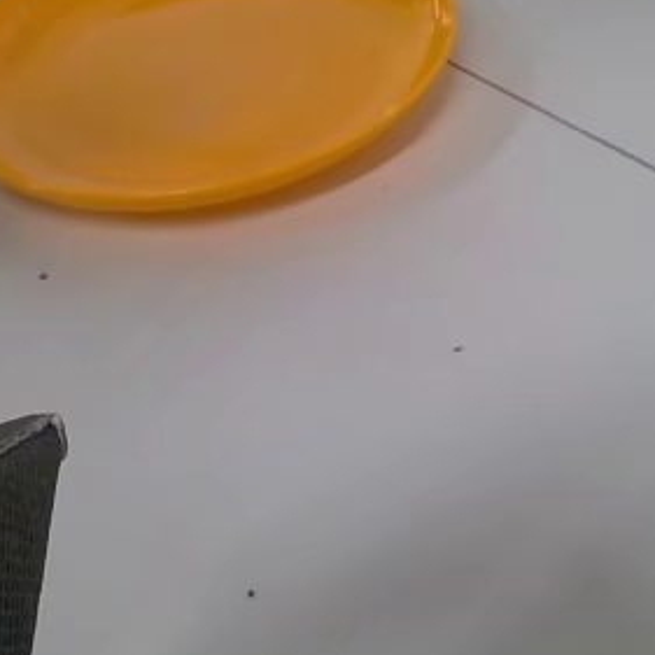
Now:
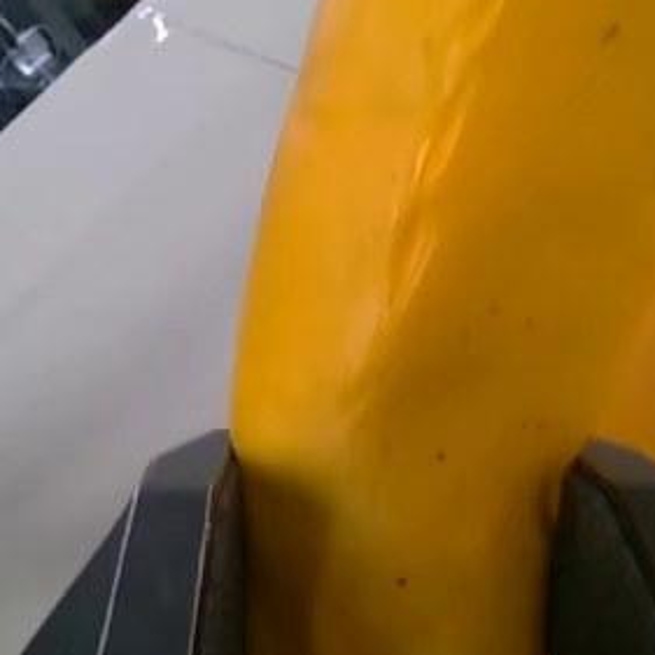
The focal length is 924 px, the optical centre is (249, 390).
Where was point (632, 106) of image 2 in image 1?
out of view
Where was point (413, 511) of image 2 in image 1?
out of view
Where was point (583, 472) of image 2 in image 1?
on the gripper
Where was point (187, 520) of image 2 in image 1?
on the gripper
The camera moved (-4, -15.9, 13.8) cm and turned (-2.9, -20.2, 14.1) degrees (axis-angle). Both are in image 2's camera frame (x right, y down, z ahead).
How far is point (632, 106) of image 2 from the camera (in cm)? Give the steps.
Match in image 1: out of view, so can't triangulate
Estimated depth ≈ 6.9 cm
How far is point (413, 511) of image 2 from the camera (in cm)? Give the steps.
Match in image 1: out of view, so can't triangulate
Estimated depth ≈ 7.4 cm
